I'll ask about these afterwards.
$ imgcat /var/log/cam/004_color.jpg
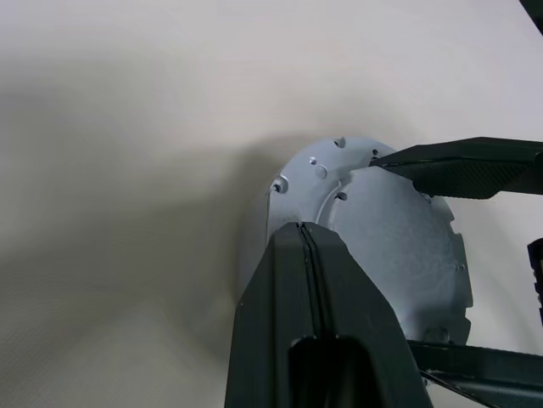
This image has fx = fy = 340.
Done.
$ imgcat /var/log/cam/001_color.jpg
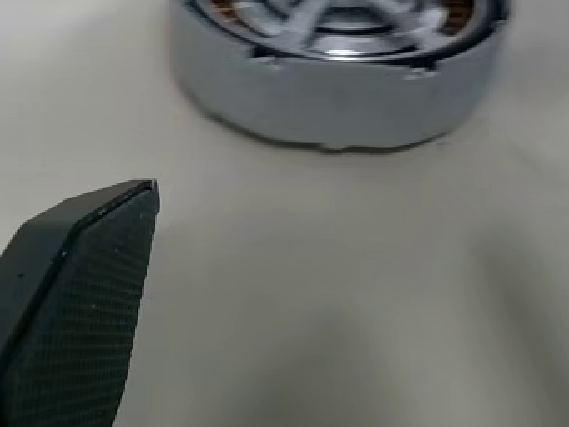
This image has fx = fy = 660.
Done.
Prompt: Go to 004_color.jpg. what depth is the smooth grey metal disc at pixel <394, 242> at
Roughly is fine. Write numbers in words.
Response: one hundred twenty-one millimetres

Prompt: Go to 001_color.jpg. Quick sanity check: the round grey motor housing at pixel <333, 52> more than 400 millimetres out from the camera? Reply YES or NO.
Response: NO

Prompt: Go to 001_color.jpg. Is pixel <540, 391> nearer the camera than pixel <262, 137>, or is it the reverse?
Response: pixel <540, 391>

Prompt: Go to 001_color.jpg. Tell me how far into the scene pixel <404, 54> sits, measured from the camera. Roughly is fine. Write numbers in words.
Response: one hundred fifty-six millimetres

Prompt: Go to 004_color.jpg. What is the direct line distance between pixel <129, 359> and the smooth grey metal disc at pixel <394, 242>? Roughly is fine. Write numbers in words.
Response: ninety-six millimetres

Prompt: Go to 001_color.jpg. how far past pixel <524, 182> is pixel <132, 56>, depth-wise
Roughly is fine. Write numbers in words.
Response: thirty millimetres

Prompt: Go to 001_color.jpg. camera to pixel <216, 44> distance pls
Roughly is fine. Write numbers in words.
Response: one hundred fifty-three millimetres

